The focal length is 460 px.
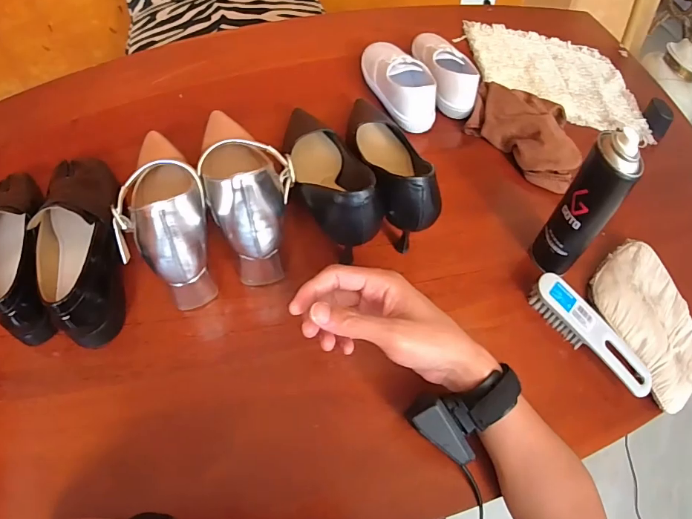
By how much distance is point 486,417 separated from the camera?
0.33m

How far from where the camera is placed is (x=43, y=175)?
0.52 meters

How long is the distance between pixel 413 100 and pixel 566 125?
25.8 centimetres

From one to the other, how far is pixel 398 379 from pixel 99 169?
1.360ft

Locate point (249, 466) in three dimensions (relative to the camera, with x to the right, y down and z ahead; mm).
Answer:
(-77, 182, 368)

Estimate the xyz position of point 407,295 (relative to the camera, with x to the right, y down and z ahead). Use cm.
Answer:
(4.8, 2.7, 35.0)

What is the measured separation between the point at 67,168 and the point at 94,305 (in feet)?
0.69

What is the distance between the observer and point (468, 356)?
1.117 ft

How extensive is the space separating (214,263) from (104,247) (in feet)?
0.38

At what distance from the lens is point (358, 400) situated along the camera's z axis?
406 millimetres

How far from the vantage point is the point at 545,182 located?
54.4 cm

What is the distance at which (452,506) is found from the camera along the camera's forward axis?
0.40 m

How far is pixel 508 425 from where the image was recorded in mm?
337

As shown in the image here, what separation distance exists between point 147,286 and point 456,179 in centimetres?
38.4

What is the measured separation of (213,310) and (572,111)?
60.4 cm

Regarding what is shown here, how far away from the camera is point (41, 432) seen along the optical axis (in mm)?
350

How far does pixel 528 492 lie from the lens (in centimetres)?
32.9

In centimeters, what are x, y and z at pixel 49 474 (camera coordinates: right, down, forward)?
(-27.1, 20.9, 33.2)
